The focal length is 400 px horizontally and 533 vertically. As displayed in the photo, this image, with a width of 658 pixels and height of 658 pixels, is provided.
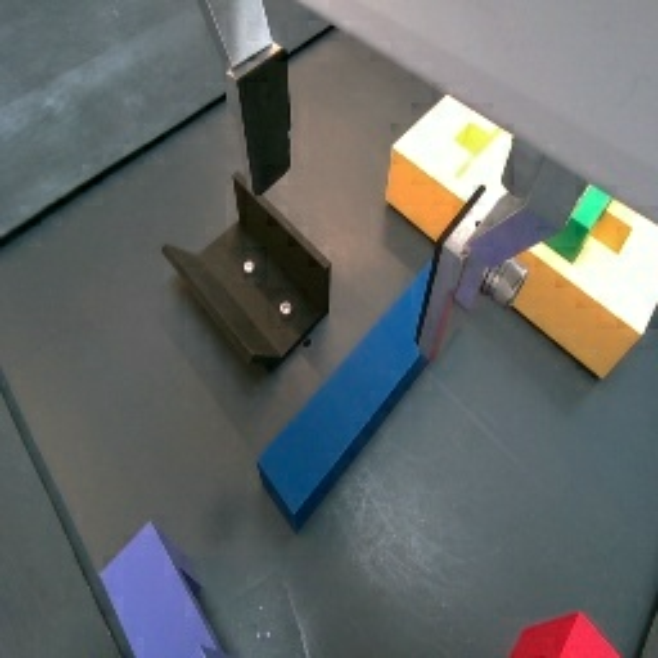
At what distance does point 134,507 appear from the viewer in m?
0.281

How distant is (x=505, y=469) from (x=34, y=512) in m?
0.328

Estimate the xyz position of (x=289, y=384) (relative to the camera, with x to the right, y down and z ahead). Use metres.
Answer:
(-0.026, 0.034, 0.324)

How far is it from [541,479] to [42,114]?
0.515 m

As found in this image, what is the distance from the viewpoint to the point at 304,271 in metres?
0.341

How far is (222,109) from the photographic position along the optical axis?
0.487m

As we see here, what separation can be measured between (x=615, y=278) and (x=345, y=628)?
0.276 meters

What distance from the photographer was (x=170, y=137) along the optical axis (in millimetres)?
462

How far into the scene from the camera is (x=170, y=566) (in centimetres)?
20.3

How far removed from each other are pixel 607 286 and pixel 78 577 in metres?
0.400

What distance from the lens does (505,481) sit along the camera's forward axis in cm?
29.2

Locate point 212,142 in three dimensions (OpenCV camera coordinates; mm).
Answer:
(-126, -161, 459)

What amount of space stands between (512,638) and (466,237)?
229 millimetres

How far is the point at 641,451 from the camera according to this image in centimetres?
30.2

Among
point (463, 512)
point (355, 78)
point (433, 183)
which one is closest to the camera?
point (463, 512)

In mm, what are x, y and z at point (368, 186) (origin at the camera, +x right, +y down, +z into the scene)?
(50, -114, 428)

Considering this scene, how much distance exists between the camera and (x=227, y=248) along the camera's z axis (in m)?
0.379

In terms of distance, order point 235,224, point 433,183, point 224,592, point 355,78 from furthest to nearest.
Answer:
1. point 355,78
2. point 235,224
3. point 433,183
4. point 224,592

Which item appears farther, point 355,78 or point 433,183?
point 355,78

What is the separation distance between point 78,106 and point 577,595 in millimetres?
541

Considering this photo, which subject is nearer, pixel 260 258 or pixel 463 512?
pixel 463 512

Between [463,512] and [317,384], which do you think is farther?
[317,384]

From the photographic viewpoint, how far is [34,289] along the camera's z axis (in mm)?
364
